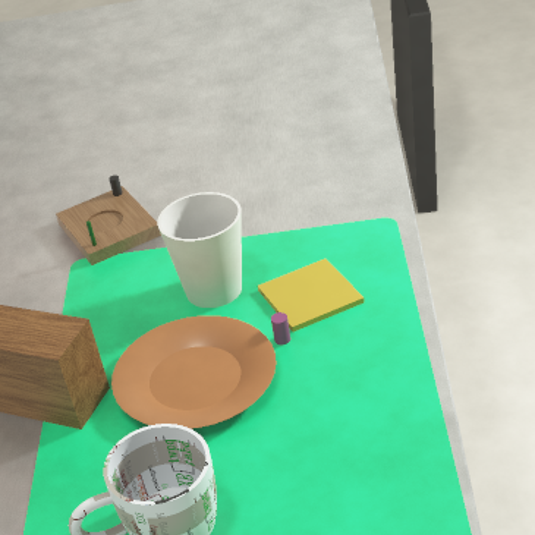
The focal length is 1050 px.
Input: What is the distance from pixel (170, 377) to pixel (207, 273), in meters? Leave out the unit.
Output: 0.113
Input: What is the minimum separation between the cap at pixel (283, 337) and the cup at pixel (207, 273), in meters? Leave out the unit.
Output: 0.072
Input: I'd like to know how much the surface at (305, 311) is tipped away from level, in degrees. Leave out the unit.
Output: 1
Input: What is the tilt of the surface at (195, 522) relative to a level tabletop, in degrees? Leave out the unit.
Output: 85
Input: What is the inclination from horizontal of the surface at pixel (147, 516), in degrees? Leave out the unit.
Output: 89
